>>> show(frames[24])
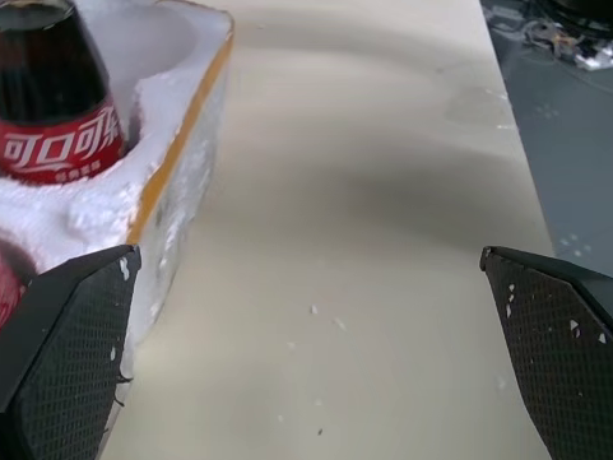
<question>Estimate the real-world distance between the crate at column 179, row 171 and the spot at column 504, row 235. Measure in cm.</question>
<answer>about 21 cm</answer>
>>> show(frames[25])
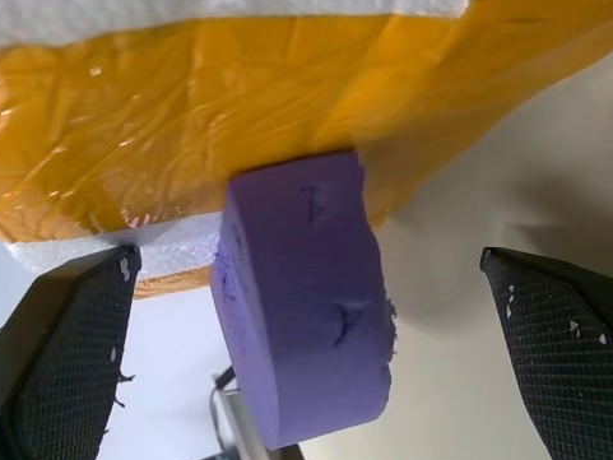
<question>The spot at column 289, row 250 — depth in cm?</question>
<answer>about 8 cm</answer>
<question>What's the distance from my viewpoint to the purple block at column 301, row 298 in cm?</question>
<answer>about 8 cm</answer>
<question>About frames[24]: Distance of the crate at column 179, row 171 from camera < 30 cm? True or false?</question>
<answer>true</answer>
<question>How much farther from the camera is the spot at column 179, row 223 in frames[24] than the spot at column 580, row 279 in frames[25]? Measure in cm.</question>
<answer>16 cm</answer>
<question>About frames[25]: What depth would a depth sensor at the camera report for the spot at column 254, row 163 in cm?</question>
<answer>about 8 cm</answer>
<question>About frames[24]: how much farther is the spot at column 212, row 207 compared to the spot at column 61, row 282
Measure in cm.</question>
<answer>about 22 cm</answer>
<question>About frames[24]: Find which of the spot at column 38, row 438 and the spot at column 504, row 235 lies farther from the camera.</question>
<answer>the spot at column 504, row 235</answer>
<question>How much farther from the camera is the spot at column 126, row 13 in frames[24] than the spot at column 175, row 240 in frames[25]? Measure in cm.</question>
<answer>16 cm</answer>
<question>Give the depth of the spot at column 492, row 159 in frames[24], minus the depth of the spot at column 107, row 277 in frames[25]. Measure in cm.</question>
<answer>29 cm</answer>
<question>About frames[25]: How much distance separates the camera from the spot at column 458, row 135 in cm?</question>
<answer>about 10 cm</answer>
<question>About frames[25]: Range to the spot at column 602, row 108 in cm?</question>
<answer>about 9 cm</answer>
